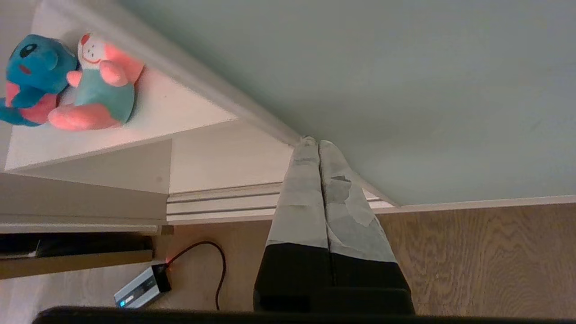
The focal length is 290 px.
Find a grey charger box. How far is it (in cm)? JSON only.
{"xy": [149, 286], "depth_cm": 103.2}
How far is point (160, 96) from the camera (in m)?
0.45
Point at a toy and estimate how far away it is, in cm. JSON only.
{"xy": [101, 109], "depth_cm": 40.1}
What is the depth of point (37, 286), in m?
1.40
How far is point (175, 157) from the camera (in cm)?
105.7
